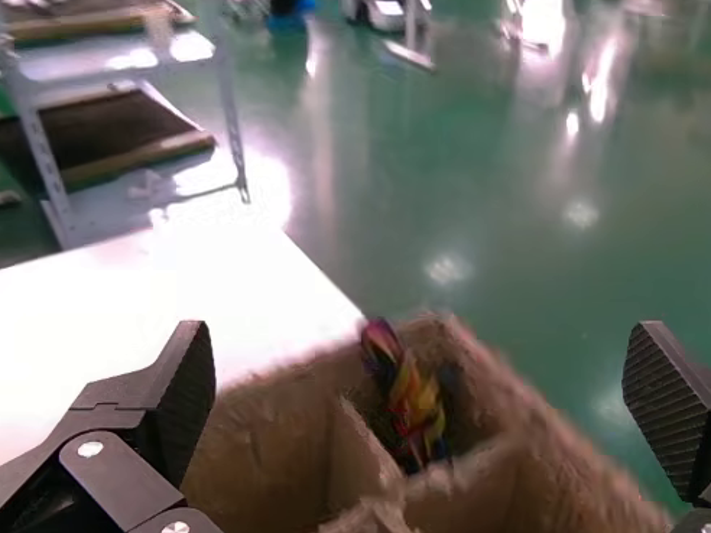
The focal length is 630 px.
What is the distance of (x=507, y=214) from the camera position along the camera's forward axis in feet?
8.06

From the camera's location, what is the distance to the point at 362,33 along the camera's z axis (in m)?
4.46

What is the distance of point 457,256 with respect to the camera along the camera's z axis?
2.23 m

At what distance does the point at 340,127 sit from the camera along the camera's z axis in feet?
10.37

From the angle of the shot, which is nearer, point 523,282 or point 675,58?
point 523,282

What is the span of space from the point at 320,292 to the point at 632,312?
1.40 metres

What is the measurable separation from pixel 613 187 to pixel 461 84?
1.30 meters

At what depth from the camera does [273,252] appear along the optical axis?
1.01 meters

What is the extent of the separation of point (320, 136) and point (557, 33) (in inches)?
88.95

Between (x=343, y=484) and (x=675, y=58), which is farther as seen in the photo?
(x=675, y=58)

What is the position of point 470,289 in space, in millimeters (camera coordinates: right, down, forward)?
(381, 78, 2072)

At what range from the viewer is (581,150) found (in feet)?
9.54

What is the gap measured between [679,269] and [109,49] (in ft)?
6.25

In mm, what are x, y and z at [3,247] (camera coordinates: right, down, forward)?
(-1213, -63, 2216)

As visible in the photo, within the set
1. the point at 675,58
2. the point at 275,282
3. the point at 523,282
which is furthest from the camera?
the point at 675,58

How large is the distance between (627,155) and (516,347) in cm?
148.9

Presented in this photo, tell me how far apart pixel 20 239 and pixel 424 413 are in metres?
2.23

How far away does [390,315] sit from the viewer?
1.97 metres

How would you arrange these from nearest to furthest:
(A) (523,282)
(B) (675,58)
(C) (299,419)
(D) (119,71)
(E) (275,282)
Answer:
(C) (299,419)
(E) (275,282)
(D) (119,71)
(A) (523,282)
(B) (675,58)

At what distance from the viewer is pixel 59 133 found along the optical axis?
1937 mm

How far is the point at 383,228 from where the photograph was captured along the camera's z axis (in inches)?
94.33

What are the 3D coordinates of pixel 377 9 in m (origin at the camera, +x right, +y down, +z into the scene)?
(0.155, -1.728, 4.329)

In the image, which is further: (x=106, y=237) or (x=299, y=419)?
(x=106, y=237)
